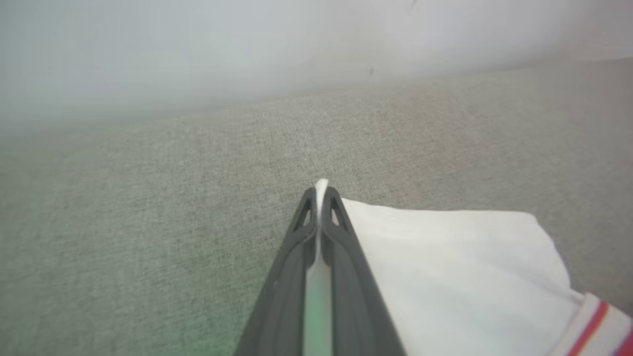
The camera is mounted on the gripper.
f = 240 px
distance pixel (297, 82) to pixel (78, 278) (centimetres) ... 28.4
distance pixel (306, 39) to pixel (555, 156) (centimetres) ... 25.6
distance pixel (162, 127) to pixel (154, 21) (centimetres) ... 14.9
